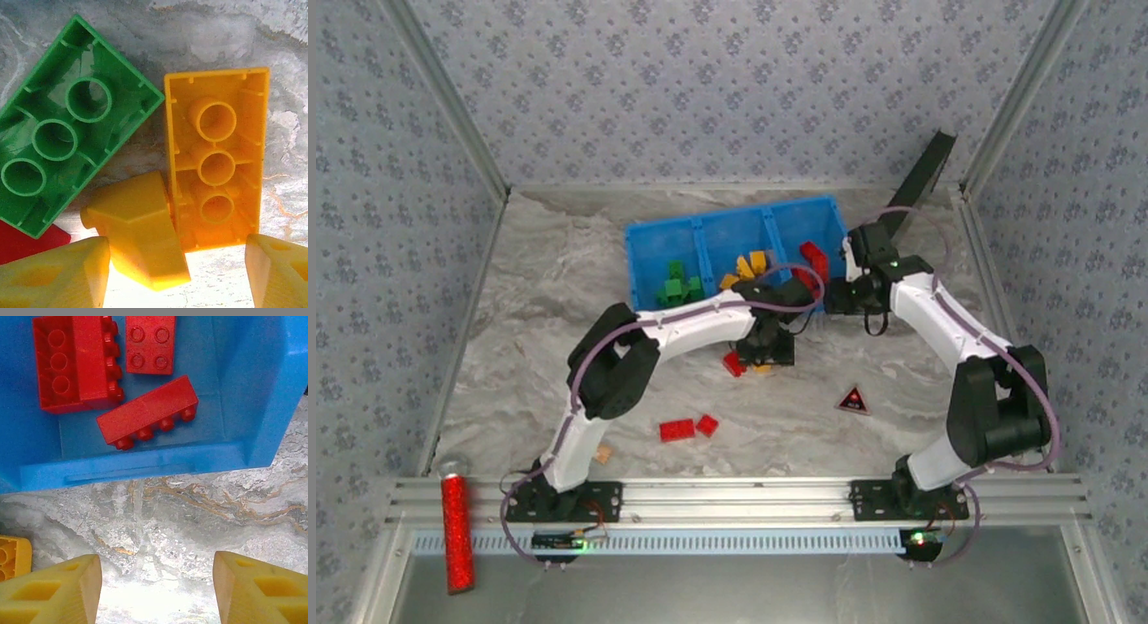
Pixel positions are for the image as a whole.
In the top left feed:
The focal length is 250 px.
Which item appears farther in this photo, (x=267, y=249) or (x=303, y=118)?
(x=303, y=118)

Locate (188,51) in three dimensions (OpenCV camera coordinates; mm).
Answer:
(13, -37, 91)

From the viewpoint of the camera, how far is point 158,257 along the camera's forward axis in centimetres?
8.1

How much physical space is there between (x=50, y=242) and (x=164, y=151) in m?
0.059

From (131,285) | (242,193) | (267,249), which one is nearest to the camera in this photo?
(267,249)

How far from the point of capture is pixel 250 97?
8.3 centimetres

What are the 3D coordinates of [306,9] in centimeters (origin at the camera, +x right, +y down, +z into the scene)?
(5.6, -5.3, 8.8)

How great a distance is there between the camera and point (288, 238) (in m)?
0.123

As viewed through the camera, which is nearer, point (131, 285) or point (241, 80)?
point (241, 80)

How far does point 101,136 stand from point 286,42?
3.07 inches

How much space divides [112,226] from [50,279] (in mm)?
23

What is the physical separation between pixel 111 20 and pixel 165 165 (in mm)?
57

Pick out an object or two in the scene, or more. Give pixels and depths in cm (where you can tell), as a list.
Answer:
- upturned green brick [60,128]
- red brick [2,236]: 9.2 cm
- upturned orange-yellow brick [215,156]: 9.1 cm

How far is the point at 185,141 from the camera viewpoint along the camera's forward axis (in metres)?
0.093

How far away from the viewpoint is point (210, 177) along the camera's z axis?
8.8cm

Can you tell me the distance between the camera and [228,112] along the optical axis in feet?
0.266

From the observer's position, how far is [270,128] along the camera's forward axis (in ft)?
0.336
